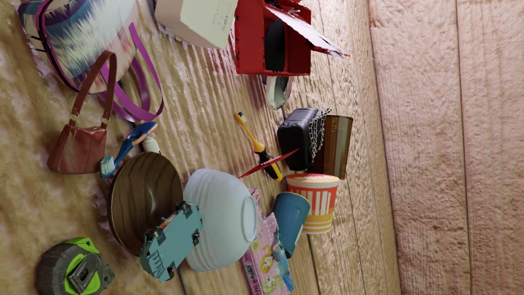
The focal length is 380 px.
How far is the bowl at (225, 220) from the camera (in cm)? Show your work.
Edges: (216, 170), (216, 269)
Real size parallel to the image plane ≈ 14.4 cm
Size in the image = 269 - 170 = 99 px
Depth = focal length × real size / size in the image = 380 × 14.4 / 99 = 55.3 cm
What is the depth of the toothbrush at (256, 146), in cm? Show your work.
Edges: (236, 113), (280, 180)
Real size parallel to the image plane ≈ 16.0 cm
Size in the image = √((280 - 236)² + (180 - 113)²) = 80 px
Depth = focal length × real size / size in the image = 380 × 16.0 / 80 = 76.0 cm
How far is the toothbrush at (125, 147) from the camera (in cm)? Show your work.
Edges: (152, 121), (100, 176)
Real size parallel to the image plane ≈ 8.5 cm
Size in the image = √((152 - 100)² + (176 - 121)²) = 76 px
Depth = focal length × real size / size in the image = 380 × 8.5 / 76 = 42.5 cm
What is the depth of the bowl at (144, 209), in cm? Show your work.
Edges: (172, 163), (114, 236)
Real size parallel to the image plane ≈ 10.9 cm
Size in the image = √((172 - 114)² + (236 - 163)²) = 93 px
Depth = focal length × real size / size in the image = 380 × 10.9 / 93 = 44.5 cm
